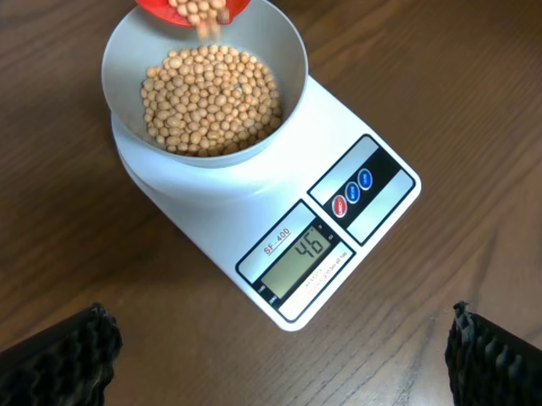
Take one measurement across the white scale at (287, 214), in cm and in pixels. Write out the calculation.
Physical size ≈ 15.0 cm
Opposite edges: (190, 239), (332, 97)
Apparent size = sqrt((332 - 190)^2 + (239 - 97)^2) = 201 px
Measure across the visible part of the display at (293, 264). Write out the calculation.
Physical size ≈ 5.1 cm
Opposite edges: (270, 289), (321, 235)
Apparent size = sqrt((321 - 270)^2 + (289 - 235)^2) = 74 px
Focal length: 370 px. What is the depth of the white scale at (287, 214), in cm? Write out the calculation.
Depth = focal length * physical size / apparent size = 370 * 15.0 / 201 = 27.6 cm
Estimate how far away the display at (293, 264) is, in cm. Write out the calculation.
Depth = focal length * physical size / apparent size = 370 * 5.1 / 74 = 25.5 cm
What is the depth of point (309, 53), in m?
0.32
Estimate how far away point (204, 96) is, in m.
0.25
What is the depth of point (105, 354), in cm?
9.7
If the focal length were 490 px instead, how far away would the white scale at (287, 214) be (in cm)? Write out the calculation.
Depth = focal length * physical size / apparent size = 490 * 15.0 / 201 = 36.6 cm
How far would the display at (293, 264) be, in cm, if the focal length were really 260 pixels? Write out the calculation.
Depth = focal length * physical size / apparent size = 260 * 5.1 / 74 = 17.9 cm
